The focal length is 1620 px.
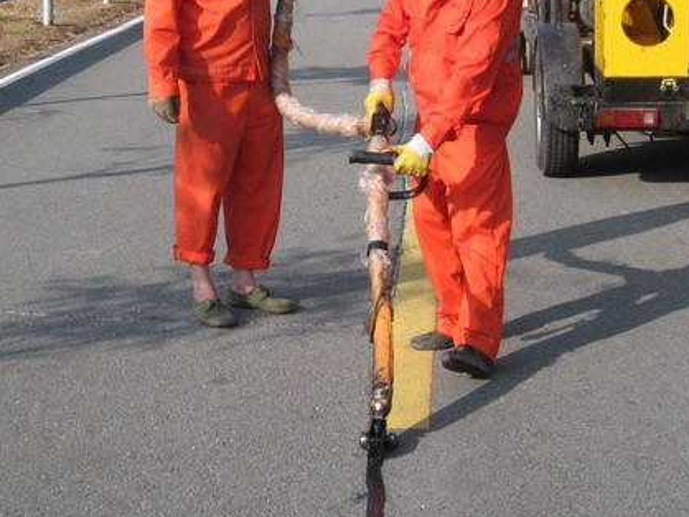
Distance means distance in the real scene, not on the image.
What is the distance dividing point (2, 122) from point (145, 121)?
3.34 ft

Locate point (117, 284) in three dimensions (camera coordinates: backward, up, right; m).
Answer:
(-6.96, -0.11, -0.97)

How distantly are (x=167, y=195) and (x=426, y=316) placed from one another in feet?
9.00

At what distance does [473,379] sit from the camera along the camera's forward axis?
19.0ft

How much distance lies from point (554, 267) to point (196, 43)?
210cm

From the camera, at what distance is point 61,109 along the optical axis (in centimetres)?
1209

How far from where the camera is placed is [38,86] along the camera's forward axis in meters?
13.4

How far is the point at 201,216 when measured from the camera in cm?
640

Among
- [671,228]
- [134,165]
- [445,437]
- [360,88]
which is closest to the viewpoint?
[445,437]

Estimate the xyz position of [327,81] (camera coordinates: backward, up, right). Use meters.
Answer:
(-13.74, 1.51, -0.15)

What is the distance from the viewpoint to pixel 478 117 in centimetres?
579

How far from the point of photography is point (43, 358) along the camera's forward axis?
19.3 feet

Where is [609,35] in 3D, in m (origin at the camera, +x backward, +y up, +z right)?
(-8.78, 1.21, 1.43)

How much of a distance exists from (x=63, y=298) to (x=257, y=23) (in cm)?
140

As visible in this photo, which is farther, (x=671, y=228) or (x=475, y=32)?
(x=671, y=228)

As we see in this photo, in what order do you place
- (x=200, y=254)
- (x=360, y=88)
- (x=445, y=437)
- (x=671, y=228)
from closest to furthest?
(x=445, y=437) → (x=200, y=254) → (x=671, y=228) → (x=360, y=88)

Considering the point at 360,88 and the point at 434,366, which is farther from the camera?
the point at 360,88

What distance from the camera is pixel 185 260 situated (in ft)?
21.0

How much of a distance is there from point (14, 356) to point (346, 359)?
3.97 ft

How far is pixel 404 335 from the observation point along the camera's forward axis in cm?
634

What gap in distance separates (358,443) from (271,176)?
1765 millimetres

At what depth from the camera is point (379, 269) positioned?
5.25 metres
